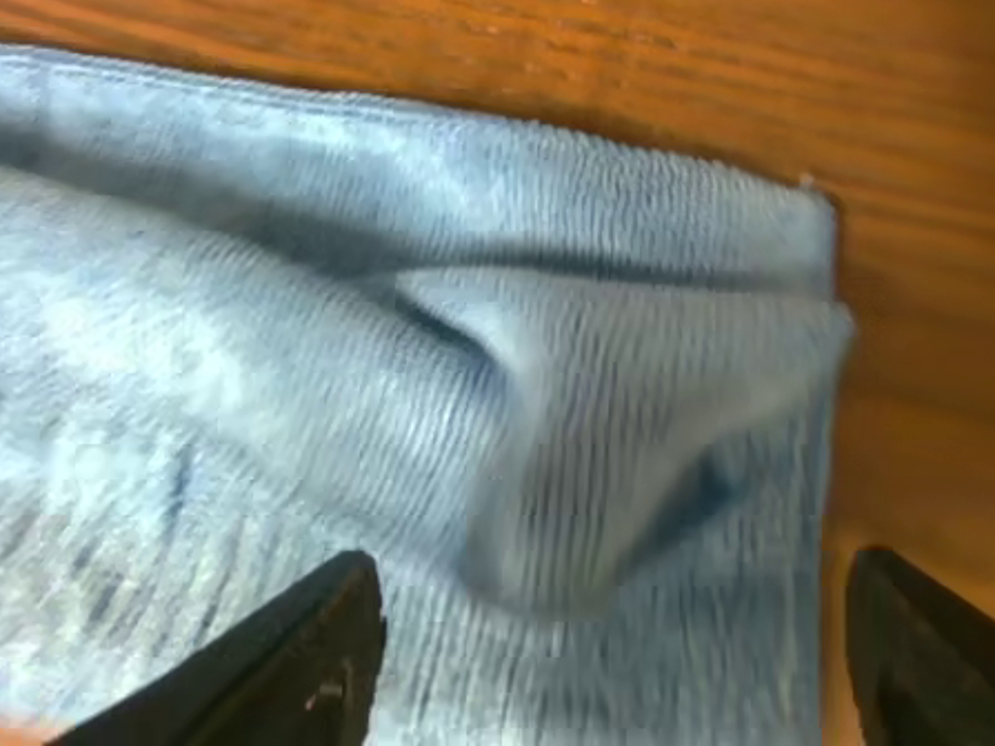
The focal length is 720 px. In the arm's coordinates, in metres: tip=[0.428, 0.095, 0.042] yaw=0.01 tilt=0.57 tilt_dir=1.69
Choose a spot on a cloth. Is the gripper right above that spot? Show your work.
Cloth: at (309, 325)
Spot straight below the gripper: (612, 573)
Offset right in the image ≈ -0.055 m
Offset up in the image ≈ 0.042 m
Image right, in the arm's axes = (cos(yaw), sin(yaw)) = (cos(0.01), sin(0.01)) = (1.000, 0.010)
Image up, in the arm's axes = (-sin(yaw), cos(yaw)) = (-0.010, 1.000)
Move = offset right · image right + offset up · image up = -0.055 · (1.000, 0.010) + 0.042 · (-0.010, 1.000) = (-0.055, 0.041) m
Goal = tip + move = (0.428, 0.095) + (-0.055, 0.041) = (0.373, 0.136) m
Length of the move = √((-0.055)² + 0.041²) = 0.069 m
Lined up (within 0.02 m)? 0.069 ≥ 0.02, so no
